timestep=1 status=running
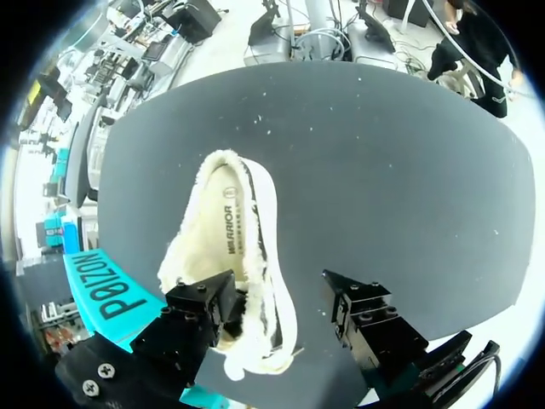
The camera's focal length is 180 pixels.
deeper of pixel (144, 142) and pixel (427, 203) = Pixel (144, 142).
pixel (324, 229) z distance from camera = 0.18 m.
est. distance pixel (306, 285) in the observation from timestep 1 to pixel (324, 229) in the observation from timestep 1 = 0.07 m.
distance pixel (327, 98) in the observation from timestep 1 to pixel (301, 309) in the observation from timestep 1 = 0.25 m.
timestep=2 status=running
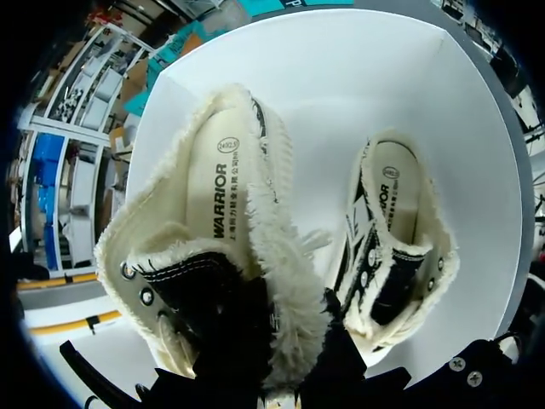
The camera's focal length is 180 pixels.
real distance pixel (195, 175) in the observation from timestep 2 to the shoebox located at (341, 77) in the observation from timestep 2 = 0.19 m.
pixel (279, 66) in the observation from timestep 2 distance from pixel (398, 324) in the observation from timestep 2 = 0.27 m.
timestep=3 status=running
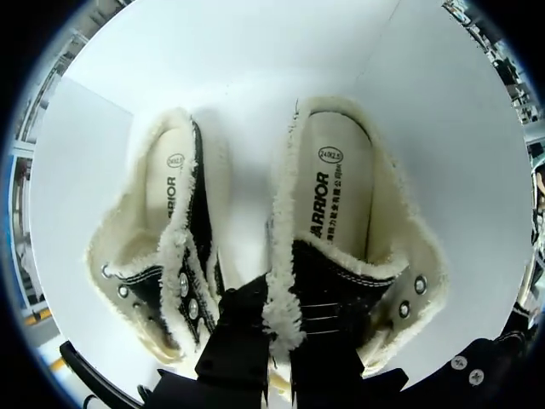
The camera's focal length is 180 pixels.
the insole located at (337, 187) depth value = 0.12 m.
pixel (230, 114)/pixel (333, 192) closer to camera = Pixel (333, 192).
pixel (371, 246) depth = 0.12 m.
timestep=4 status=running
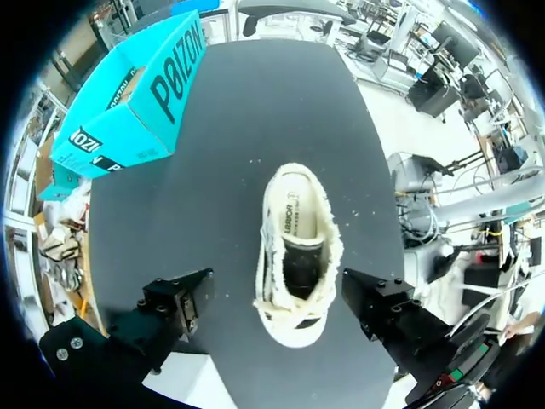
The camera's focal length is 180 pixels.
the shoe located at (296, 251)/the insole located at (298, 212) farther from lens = The insole.
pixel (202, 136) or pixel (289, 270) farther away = Pixel (202, 136).
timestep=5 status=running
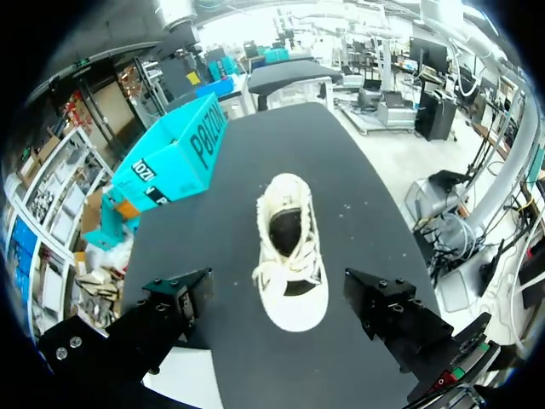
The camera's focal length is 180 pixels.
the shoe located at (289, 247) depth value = 0.23 m.
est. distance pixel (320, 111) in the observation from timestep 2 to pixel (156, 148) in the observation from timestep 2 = 0.20 m.
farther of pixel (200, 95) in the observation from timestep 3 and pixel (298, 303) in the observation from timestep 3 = Pixel (200, 95) in the observation from timestep 3.
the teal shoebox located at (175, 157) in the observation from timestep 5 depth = 0.34 m.
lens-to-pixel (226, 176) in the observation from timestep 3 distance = 0.15 m.
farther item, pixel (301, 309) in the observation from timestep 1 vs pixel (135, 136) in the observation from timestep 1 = Pixel (135, 136) in the observation from timestep 1.
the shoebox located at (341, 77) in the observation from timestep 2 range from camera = 0.15 m.
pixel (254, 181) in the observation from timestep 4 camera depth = 0.28 m.
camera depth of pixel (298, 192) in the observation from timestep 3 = 0.12 m.
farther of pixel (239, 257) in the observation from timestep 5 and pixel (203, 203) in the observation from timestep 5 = Pixel (203, 203) in the observation from timestep 5.
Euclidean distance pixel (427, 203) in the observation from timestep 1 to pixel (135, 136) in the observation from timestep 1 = 0.52 m.
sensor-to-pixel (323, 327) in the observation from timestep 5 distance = 0.21 m.
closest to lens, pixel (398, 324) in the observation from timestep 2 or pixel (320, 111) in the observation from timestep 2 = Pixel (398, 324) in the observation from timestep 2.
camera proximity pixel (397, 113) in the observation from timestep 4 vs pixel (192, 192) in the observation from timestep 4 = Pixel (192, 192) in the observation from timestep 4.
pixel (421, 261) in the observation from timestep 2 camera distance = 0.10 m.
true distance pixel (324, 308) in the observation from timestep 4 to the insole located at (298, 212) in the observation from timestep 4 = 0.13 m.
